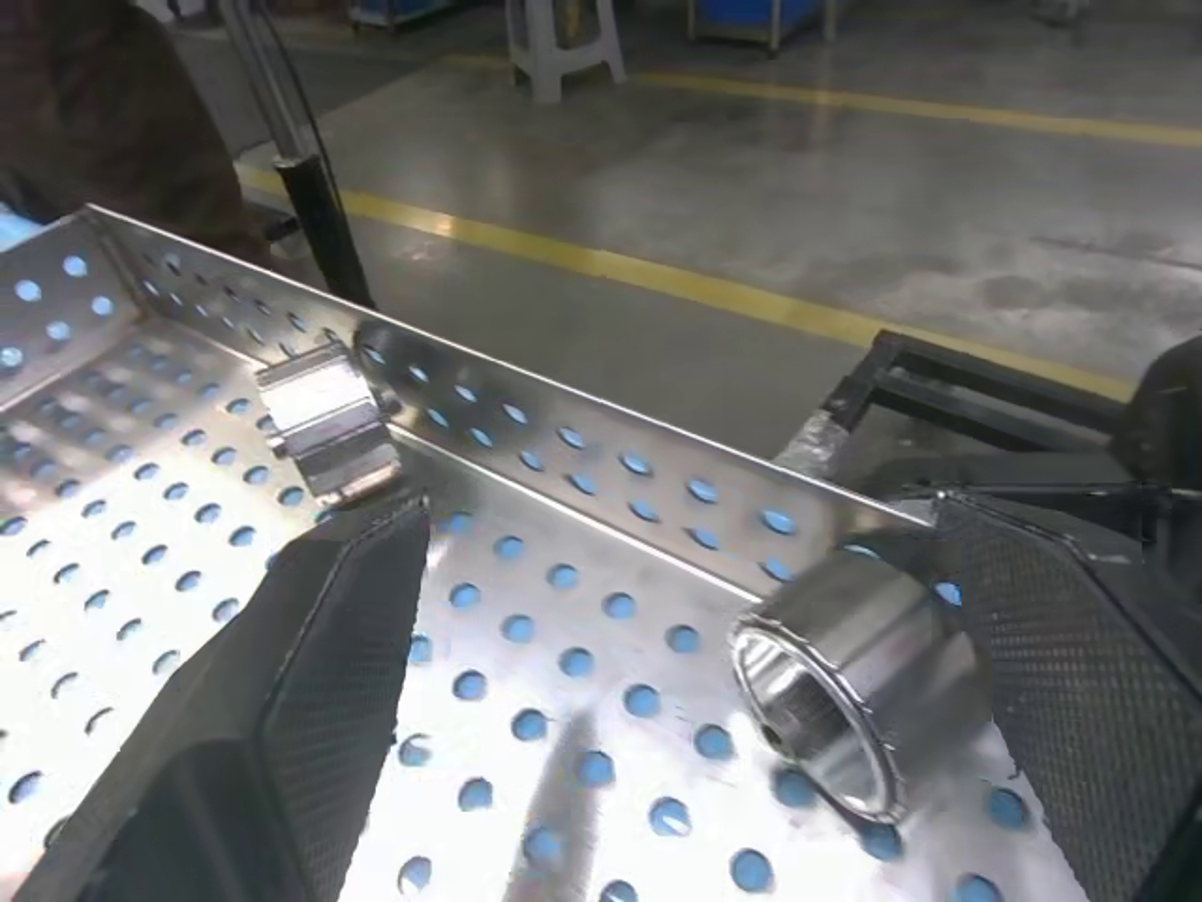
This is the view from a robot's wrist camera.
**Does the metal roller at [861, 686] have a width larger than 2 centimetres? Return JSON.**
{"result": true}

